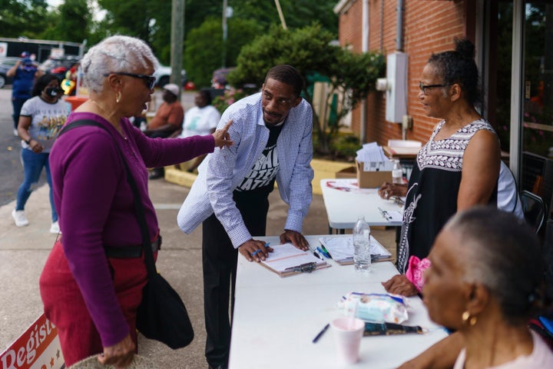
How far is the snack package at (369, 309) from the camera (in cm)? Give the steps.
Opposite edges: (339, 305), (407, 309)
Actual size across the view ≈ 27.6 cm
Apparent size = √((407 − 339)² + (309 − 305)²) = 68 px
Focal length ≈ 570 px
Distance = focal length × actual size / apparent size = 570 × 27.6 / 68 = 231.4 cm
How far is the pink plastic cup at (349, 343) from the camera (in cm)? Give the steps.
Opposite edges: (347, 317), (347, 364)
Actual size across the view ≈ 15.9 cm
Apparent size = 364 − 317 = 47 px
Distance = focal length × actual size / apparent size = 570 × 15.9 / 47 = 192.8 cm
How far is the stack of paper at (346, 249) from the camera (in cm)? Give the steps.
Opposite edges: (325, 250), (387, 250)
Actual size across the view ≈ 33.1 cm
Apparent size = 387 − 325 = 62 px
Distance = focal length × actual size / apparent size = 570 × 33.1 / 62 = 304.3 cm
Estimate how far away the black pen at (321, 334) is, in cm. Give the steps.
Opposite edges: (329, 323), (313, 343)
Actual size across the view ≈ 9.7 cm
Apparent size = √((329 − 313)² + (343 − 323)²) = 26 px
Distance = focal length × actual size / apparent size = 570 × 9.7 / 26 = 212.7 cm
